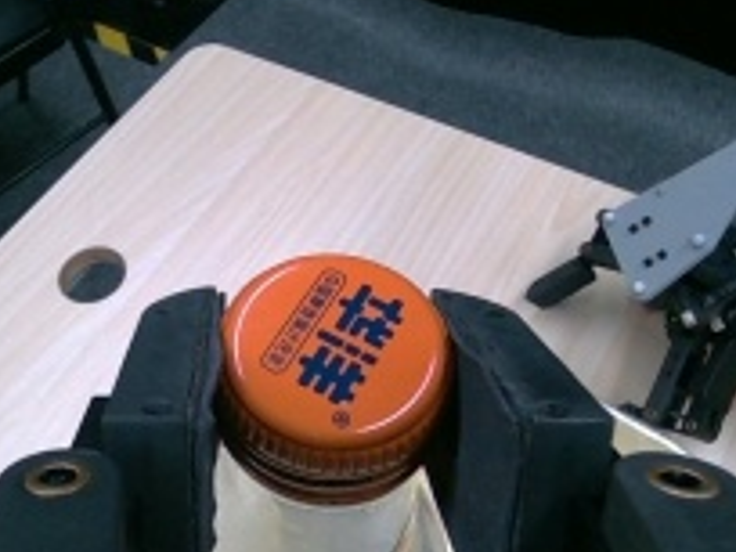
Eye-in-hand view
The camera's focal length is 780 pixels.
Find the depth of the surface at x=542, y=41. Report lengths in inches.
around 61.9 in

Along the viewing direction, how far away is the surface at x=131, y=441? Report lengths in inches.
around 2.8 in

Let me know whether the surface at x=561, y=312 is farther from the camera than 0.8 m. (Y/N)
N

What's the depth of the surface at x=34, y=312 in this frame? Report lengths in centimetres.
around 52.2 cm

